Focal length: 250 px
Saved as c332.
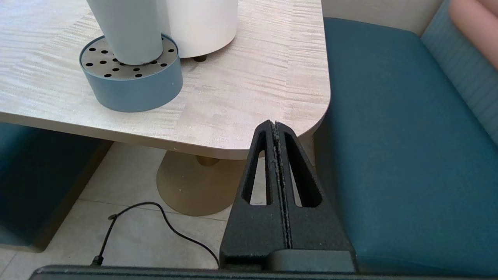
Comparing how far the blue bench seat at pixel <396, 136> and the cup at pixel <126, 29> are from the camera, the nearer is the cup.
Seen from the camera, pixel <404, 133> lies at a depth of sixty-nine centimetres.
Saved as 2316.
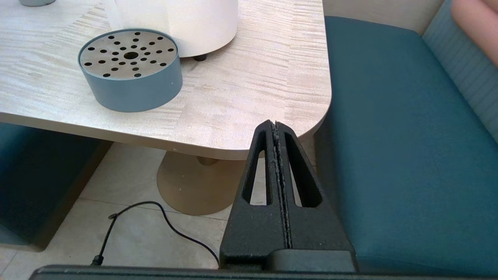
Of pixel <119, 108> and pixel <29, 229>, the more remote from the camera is pixel <29, 229>.
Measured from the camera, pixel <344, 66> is ninety centimetres away.
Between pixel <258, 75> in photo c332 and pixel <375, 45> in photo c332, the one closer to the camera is pixel <258, 75> in photo c332.
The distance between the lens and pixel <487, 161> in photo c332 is sixty-five centimetres.
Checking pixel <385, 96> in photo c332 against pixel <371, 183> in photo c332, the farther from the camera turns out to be pixel <385, 96> in photo c332.
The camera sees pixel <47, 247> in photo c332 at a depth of eighty-eight centimetres.
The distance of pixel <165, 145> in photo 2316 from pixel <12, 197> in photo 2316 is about seventy-one centimetres.
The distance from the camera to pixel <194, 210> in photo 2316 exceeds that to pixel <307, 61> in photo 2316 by sixty centimetres.
